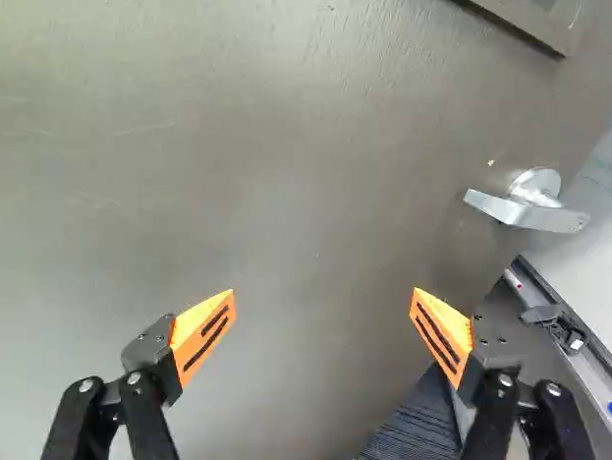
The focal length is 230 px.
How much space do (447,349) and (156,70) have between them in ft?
0.867

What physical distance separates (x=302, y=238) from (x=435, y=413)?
4.000 feet

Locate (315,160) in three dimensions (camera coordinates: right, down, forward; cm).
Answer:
(1.0, -6.7, 23.2)

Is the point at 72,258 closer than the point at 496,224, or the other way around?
the point at 72,258

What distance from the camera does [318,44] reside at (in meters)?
0.186

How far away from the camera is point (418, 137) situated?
24.0 cm

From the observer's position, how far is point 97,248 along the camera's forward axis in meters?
0.230

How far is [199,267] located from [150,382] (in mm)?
171

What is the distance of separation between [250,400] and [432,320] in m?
0.428

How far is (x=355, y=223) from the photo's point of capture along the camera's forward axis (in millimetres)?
278

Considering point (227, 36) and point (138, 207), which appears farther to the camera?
point (138, 207)

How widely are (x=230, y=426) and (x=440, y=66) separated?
2.172 ft

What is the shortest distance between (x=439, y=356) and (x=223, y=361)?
326 millimetres

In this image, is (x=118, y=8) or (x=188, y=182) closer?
(x=118, y=8)

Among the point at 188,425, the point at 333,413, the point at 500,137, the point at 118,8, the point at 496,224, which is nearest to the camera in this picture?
the point at 118,8

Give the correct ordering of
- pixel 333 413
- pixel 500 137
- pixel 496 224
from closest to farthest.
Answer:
1. pixel 500 137
2. pixel 496 224
3. pixel 333 413

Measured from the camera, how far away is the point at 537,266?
0.746m

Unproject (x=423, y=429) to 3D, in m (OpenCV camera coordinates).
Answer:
(0.494, 0.837, 0.909)

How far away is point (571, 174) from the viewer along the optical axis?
0.990 ft

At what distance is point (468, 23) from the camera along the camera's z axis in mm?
197

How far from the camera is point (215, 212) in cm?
23.6

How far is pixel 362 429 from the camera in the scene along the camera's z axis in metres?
0.652

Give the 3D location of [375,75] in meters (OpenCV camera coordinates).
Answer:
(0.060, -0.133, 0.204)
